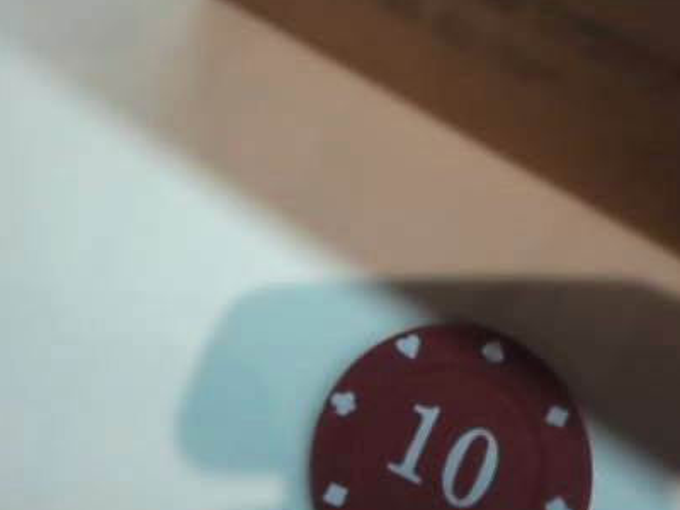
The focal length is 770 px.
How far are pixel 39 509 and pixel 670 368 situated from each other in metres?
0.090

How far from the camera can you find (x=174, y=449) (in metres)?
0.112

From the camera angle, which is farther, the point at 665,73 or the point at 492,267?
the point at 492,267

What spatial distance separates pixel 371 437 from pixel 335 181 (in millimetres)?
39

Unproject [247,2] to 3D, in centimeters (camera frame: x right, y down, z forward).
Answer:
(-1.6, -4.3, 13.2)

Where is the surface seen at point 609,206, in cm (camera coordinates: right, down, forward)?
(4.0, -0.7, 11.2)

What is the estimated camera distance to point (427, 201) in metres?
0.117

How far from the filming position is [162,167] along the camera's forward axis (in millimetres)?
125

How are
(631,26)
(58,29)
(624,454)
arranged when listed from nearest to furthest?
(631,26), (624,454), (58,29)

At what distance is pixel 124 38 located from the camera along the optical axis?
0.437 ft

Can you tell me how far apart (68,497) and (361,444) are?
0.042 meters

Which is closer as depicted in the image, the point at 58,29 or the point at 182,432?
the point at 182,432

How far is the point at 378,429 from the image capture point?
10.8 cm

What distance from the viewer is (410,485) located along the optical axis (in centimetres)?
10.6

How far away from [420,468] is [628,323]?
35mm

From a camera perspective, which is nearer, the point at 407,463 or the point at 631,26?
the point at 631,26

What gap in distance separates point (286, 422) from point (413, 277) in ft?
0.091

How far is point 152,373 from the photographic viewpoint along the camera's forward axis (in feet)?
0.381

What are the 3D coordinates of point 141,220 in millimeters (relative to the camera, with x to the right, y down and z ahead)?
(-31, -6, 123)

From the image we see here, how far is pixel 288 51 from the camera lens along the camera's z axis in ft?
0.419

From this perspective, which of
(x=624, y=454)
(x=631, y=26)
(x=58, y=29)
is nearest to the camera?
(x=631, y=26)

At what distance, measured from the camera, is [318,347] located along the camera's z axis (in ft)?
0.371

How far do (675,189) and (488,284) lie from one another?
2.9 cm
